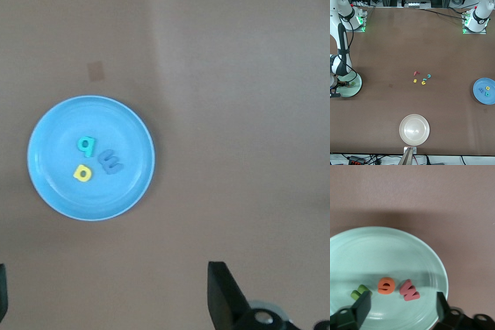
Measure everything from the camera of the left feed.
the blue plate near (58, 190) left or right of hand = Left.
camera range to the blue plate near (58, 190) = 55.0 centimetres.
